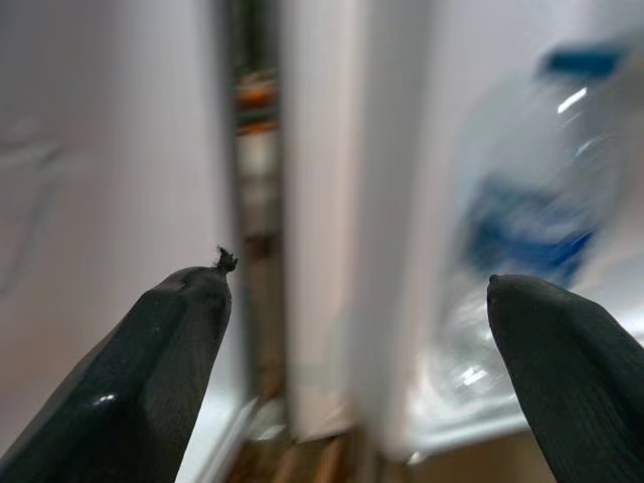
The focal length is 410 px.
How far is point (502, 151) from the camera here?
0.200 metres

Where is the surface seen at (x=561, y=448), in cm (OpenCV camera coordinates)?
(4.1, 3.6, 7.2)

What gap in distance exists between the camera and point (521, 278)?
96 millimetres

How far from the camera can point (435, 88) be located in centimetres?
19.4

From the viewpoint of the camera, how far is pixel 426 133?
19.6cm

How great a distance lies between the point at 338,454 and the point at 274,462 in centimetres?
4.9

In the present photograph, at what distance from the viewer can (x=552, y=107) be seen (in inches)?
7.47

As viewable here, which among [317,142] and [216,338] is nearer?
[216,338]

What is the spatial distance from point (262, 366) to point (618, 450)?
10.35 inches

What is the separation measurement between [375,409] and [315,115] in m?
0.173

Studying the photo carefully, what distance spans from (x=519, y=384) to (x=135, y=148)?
232 mm

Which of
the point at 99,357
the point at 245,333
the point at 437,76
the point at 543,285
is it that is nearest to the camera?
the point at 99,357

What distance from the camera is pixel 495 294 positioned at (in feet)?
0.319

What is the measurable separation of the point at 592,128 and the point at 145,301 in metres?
0.218

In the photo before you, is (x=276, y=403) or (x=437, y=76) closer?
(x=437, y=76)

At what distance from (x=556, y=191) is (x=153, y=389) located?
20.0cm

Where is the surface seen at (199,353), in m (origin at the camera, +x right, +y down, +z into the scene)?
(-0.025, 0.022, 0.080)

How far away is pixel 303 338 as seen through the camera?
268 mm

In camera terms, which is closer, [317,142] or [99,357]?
[99,357]

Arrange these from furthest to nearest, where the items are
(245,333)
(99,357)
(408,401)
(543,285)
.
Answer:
(245,333), (408,401), (543,285), (99,357)

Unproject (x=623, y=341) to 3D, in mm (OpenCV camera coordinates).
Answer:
(47, 16, 65)

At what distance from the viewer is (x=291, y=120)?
210 mm

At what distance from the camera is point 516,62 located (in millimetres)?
193
